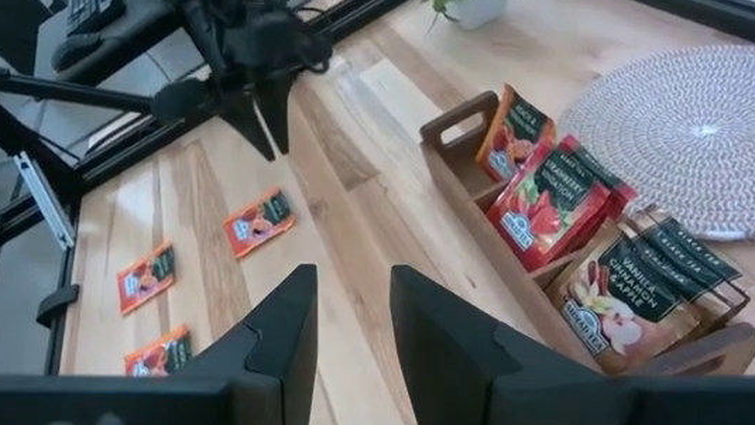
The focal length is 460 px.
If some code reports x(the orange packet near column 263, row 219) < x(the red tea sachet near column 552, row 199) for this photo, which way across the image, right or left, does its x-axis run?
right

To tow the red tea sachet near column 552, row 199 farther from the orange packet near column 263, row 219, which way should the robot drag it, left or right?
right

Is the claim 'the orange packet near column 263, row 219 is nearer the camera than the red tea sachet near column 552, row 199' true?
no

